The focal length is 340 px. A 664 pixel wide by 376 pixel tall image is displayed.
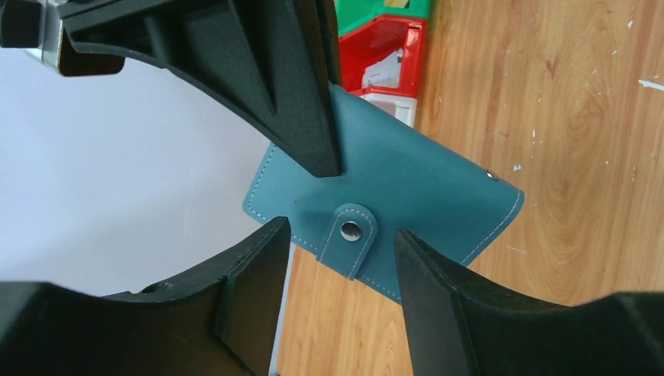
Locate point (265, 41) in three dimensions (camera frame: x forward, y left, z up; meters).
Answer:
(0.127, 0.027, 0.057)

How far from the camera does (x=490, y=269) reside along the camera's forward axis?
398 mm

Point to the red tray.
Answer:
(402, 47)

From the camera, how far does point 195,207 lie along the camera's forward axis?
2.172 feet

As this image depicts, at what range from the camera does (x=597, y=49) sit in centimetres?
33.8

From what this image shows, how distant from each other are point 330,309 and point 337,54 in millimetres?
561

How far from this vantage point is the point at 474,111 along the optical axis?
44.3 cm

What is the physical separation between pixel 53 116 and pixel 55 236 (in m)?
0.195

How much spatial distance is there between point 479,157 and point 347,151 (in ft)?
1.109

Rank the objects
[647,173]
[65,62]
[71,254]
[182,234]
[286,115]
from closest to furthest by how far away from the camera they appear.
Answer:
[286,115], [65,62], [647,173], [71,254], [182,234]

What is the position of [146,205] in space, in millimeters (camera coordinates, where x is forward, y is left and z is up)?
(615, 350, -26)

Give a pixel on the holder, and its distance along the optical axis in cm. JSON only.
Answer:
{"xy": [424, 189], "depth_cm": 13.7}

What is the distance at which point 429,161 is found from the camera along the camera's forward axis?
13.3 centimetres

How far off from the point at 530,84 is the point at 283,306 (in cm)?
65.1

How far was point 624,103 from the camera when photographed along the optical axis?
12.39 inches

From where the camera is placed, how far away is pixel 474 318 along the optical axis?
0.064m

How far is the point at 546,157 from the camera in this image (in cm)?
36.4

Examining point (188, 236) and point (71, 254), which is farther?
point (188, 236)

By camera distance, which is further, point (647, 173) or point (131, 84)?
point (131, 84)
